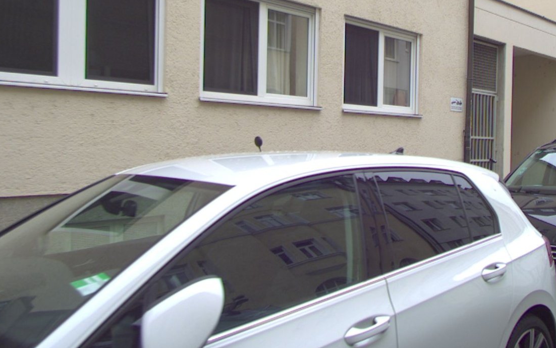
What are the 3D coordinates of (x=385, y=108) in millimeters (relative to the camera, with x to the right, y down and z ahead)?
(1704, -988, 7766)

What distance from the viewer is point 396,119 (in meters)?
7.80

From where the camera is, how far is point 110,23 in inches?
204

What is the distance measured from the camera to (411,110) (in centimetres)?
819

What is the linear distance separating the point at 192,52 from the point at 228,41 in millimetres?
759

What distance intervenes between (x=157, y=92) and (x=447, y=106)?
538cm

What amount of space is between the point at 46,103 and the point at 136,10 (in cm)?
132

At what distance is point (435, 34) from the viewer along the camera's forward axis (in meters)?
8.27

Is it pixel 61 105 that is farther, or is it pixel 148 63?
pixel 148 63

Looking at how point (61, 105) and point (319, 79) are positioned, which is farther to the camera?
point (319, 79)

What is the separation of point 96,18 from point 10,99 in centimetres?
113

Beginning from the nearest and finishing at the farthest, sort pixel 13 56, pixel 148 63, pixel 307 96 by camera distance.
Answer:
1. pixel 13 56
2. pixel 148 63
3. pixel 307 96

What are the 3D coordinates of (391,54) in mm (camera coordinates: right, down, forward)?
(1952, -1970, 8390)

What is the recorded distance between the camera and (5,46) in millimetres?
4663

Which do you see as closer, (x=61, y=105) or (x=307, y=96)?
(x=61, y=105)

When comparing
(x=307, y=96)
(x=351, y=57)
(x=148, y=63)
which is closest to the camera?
(x=148, y=63)

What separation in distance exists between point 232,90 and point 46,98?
209cm

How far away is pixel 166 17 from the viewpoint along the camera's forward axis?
5458mm

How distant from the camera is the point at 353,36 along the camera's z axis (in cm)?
744

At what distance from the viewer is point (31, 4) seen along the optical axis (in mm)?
4708

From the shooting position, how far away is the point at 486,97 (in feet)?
32.1

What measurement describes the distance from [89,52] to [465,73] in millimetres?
6533

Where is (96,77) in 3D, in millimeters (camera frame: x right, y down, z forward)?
(-1813, -942, 5126)
